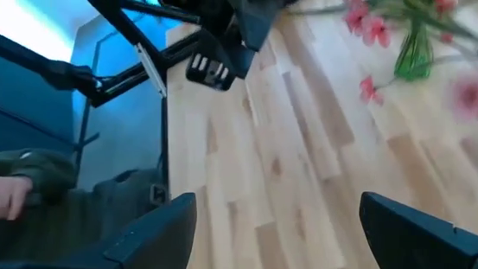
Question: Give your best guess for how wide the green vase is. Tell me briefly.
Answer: Probably around 5.3 cm.

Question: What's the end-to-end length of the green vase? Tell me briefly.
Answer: I'd say 9.1 cm.

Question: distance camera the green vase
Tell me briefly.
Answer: Approximately 47.8 cm.

